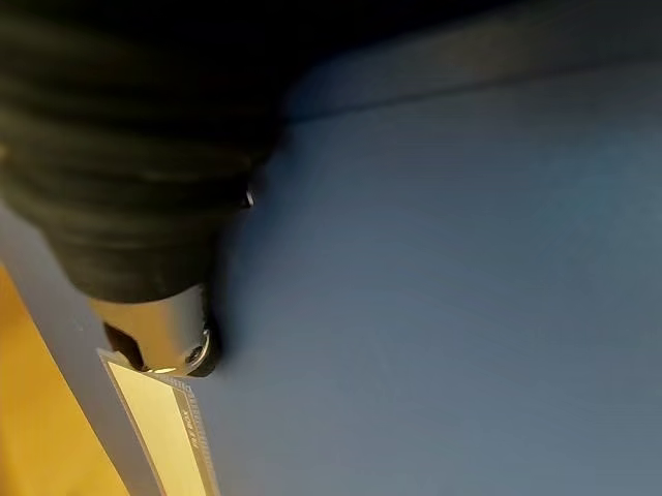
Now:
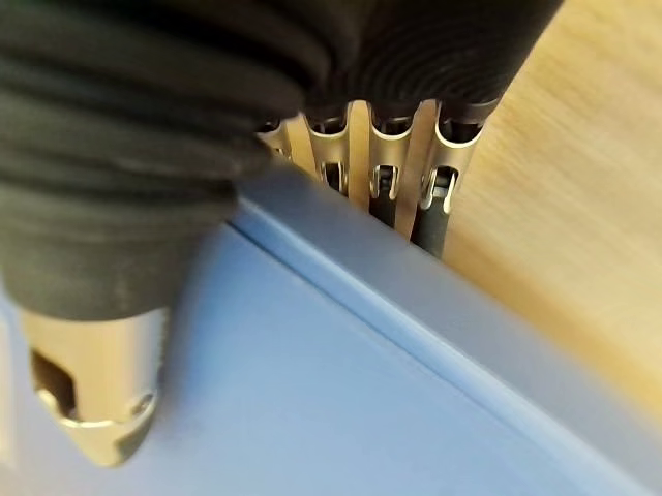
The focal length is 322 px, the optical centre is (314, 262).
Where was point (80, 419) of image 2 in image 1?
moved
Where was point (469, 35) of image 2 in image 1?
out of view
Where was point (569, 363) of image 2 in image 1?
out of view
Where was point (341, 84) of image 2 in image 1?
moved
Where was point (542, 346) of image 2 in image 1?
out of view
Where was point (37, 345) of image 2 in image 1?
on the gripper
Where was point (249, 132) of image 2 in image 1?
on the gripper
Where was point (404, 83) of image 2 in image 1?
moved
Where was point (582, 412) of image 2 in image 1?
out of view
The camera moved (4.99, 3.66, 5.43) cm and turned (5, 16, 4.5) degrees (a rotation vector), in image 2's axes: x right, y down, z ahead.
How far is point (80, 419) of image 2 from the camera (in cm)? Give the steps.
Match in image 1: it moved, so can't triangulate
Estimated depth ≈ 9.8 cm
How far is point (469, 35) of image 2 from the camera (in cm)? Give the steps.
Match in image 1: out of view, so can't triangulate
Estimated depth ≈ 6.0 cm
